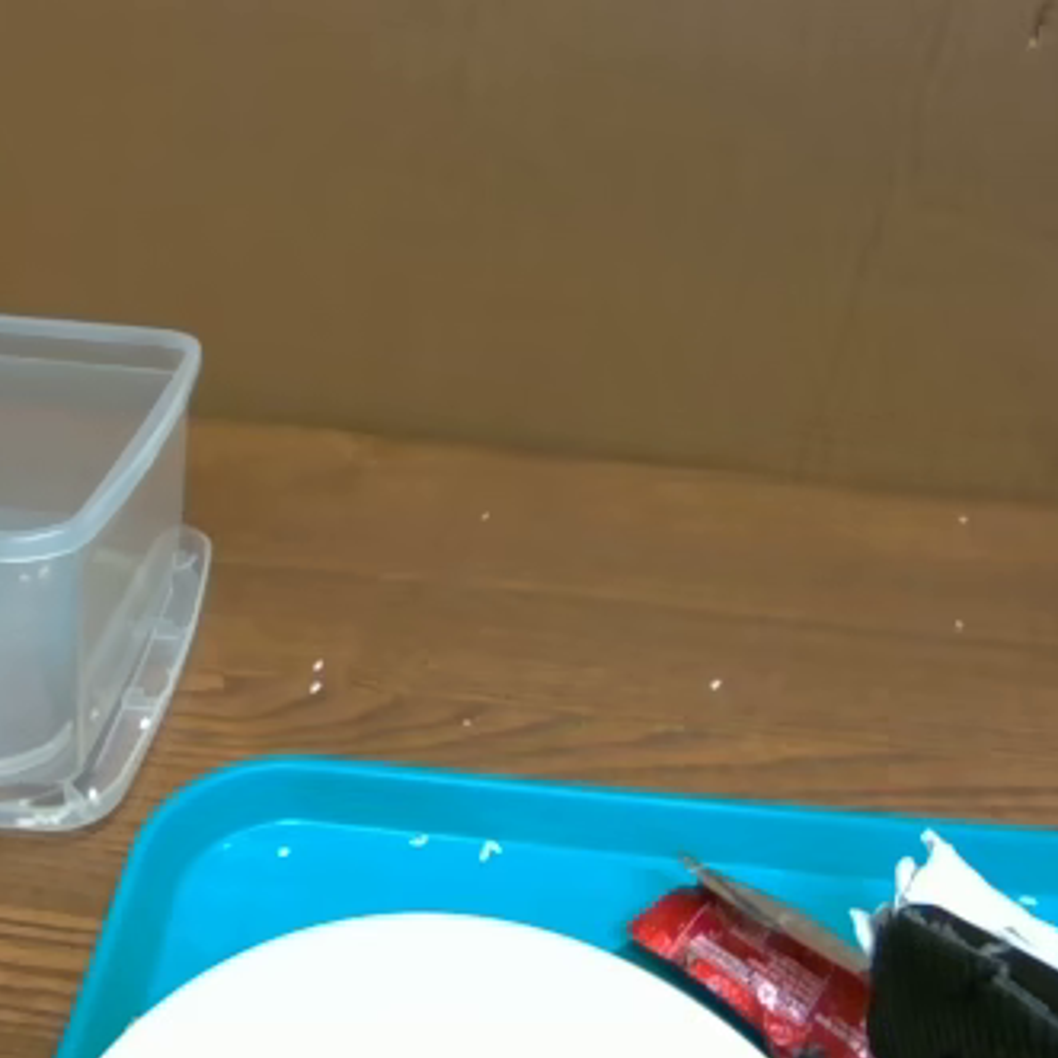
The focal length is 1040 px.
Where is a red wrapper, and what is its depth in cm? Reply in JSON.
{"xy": [778, 979], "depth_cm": 27.5}
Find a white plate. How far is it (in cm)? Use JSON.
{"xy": [474, 1024], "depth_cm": 26.2}
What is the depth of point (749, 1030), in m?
0.279
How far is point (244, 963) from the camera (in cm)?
25.9
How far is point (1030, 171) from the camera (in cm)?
51.3
